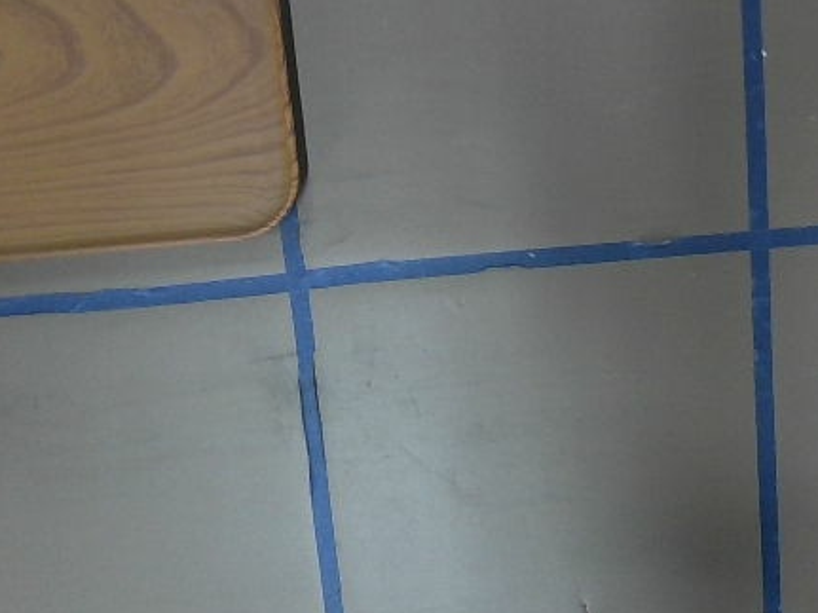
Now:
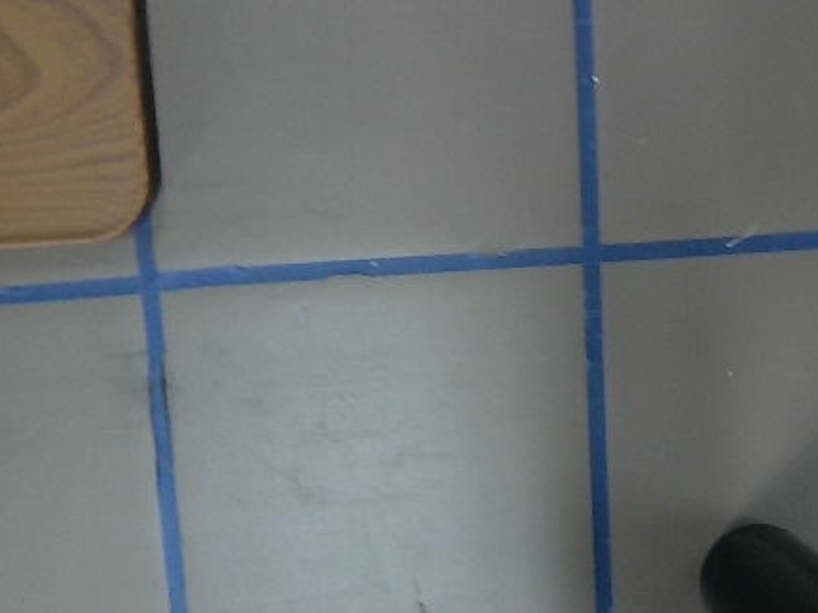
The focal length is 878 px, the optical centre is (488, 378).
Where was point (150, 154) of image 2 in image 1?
[297, 145]
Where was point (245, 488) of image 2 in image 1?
[400, 491]
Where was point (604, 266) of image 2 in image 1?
[772, 252]
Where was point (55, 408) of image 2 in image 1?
[201, 414]
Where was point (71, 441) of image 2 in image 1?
[218, 447]
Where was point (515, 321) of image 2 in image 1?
[680, 311]
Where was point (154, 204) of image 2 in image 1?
[301, 197]
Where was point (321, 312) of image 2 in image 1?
[477, 306]
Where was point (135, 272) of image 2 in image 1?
[283, 269]
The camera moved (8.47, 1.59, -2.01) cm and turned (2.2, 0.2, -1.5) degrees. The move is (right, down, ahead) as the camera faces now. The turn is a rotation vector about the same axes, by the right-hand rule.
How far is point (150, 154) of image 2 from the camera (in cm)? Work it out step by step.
Match in image 1: (297, 145)
Lens distortion: small
With the camera's turn undone = (297, 145) rotated by (-2.2, -0.2, 1.5) degrees = (301, 176)
Parallax in x = 301 − 150 = 151 px
Pixels from centre = 301 − 488 = -187 px
Depth = (focal length × move right − pixels from centre × move ahead) ÷ parallax = (878 × 8.47 − (-187) × (-2.01)) ÷ 151 = (7436.66 − 375.87) ÷ 151 = 7060.79 ÷ 151 = 46.8 cm
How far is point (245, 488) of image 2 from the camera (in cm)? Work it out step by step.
Match in image 1: (400, 491)
Lens distortion: small
With the camera's turn undone = (400, 491) rotated by (-2.2, -0.2, 1.5) degrees = (393, 523)
Parallax in x = 393 − 245 = 148 px
Pixels from centre = 393 − 488 = -95 px
Depth = (focal length × move right − pixels from centre × move ahead) ÷ parallax = (878 × 8.47 − (-95) × (-2.01)) ÷ 148 = (7436.66 − 190.95) ÷ 148 = 7245.71 ÷ 148 = 49.0 cm
